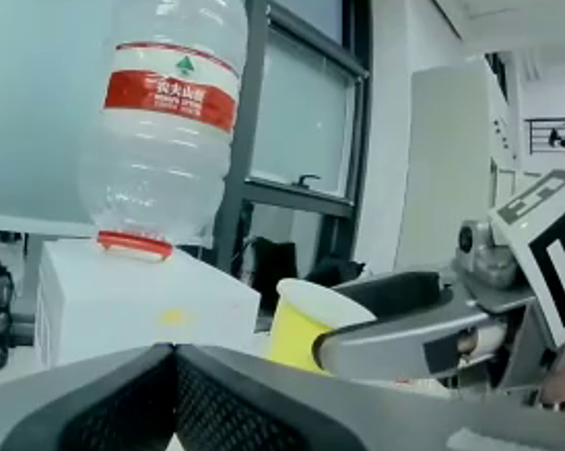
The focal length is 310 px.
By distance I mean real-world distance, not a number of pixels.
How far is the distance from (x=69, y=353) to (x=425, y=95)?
1898mm

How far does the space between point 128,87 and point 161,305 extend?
28.6cm

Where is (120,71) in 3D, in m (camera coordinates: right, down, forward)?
(-0.204, -0.210, 0.345)

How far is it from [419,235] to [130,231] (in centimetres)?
155.9

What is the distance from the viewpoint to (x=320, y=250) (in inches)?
72.14

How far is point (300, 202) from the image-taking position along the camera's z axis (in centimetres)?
152.8

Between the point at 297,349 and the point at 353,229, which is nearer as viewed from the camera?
the point at 297,349

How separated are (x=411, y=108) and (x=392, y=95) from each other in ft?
0.470

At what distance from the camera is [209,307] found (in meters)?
0.402

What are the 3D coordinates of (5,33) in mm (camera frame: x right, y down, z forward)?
(-794, -601, 588)

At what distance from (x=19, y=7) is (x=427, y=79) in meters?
1.896

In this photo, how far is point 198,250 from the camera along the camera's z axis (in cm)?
122.3

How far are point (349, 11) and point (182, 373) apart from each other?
2314mm

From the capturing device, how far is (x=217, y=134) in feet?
1.379

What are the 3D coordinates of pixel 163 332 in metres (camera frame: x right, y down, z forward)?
(-0.138, 0.135, 0.355)

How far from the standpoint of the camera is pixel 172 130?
0.369 m

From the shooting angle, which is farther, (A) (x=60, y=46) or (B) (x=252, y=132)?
(B) (x=252, y=132)

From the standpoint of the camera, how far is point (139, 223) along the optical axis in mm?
387

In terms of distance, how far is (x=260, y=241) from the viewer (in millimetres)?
1452

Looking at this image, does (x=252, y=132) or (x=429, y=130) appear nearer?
(x=252, y=132)

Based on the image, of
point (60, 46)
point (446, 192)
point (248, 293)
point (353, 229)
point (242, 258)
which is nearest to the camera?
point (248, 293)

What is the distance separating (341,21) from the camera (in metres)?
1.820

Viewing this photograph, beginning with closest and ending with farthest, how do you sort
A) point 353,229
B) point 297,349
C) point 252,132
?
point 297,349 → point 252,132 → point 353,229
